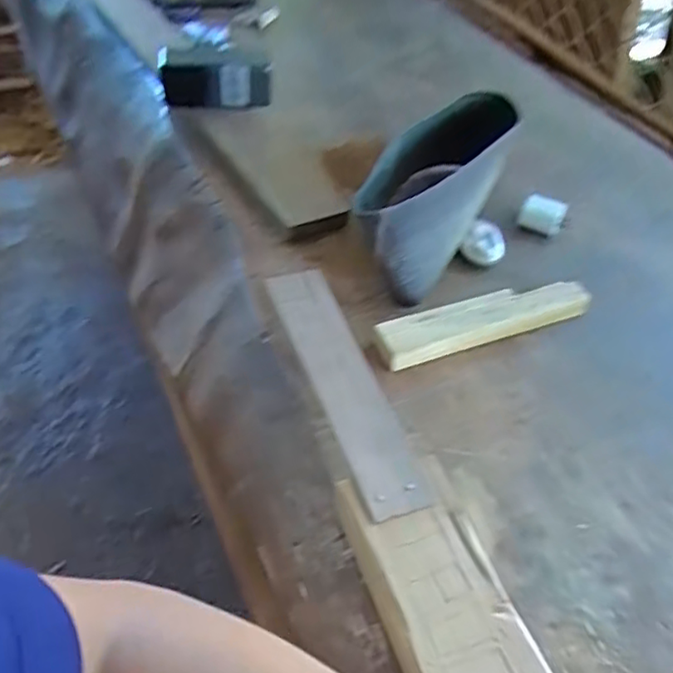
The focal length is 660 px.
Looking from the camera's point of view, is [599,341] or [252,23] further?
[252,23]

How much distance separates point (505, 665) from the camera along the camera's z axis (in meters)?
0.355

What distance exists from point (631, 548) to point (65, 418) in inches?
44.96

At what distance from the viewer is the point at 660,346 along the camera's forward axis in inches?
23.35

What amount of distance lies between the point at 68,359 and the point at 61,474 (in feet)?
1.122

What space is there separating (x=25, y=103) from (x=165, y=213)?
5.296 ft

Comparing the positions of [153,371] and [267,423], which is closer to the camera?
[267,423]

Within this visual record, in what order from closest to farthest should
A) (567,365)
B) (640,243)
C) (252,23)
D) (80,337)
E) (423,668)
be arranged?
(423,668)
(567,365)
(640,243)
(252,23)
(80,337)

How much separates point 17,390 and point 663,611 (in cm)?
134.1

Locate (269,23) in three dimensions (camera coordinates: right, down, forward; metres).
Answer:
(-0.109, -0.511, 1.070)

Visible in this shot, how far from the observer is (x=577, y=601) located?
1.386 ft

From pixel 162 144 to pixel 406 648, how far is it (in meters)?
0.663

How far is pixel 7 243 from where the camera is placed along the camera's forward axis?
1.680 metres

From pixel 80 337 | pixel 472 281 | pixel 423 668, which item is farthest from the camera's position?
pixel 80 337

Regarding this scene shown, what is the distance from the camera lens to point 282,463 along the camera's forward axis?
0.507 m

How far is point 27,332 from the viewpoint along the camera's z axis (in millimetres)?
1614

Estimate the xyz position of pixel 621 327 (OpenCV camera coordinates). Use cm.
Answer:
(26.4, -0.8, 60.8)

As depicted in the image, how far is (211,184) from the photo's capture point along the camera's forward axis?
28.29 inches

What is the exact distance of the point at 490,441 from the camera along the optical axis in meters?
0.502

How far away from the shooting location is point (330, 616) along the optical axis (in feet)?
1.399

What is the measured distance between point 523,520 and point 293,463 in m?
0.170

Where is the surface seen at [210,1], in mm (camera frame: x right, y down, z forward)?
(-233, -621, 1214)
